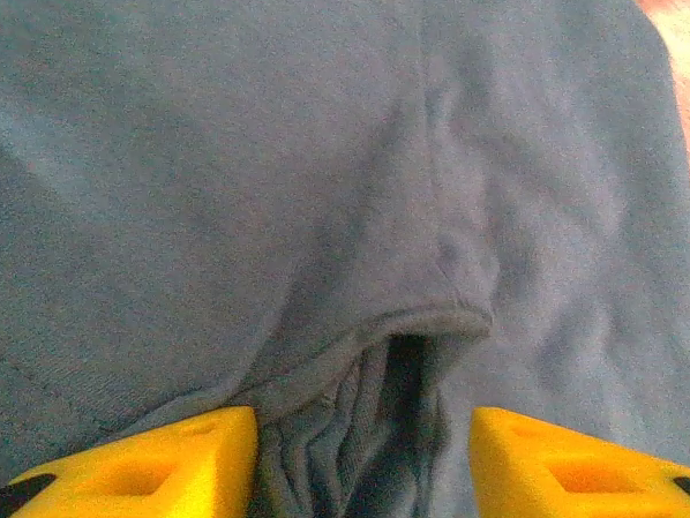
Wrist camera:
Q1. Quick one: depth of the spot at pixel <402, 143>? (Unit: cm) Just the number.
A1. 10.9

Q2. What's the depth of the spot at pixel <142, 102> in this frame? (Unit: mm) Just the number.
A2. 90

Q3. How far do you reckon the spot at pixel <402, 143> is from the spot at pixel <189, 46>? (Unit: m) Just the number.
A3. 0.051

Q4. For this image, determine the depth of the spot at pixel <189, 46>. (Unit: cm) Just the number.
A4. 9.3

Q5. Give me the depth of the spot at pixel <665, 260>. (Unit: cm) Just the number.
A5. 13.5

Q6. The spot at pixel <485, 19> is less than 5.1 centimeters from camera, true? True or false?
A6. false

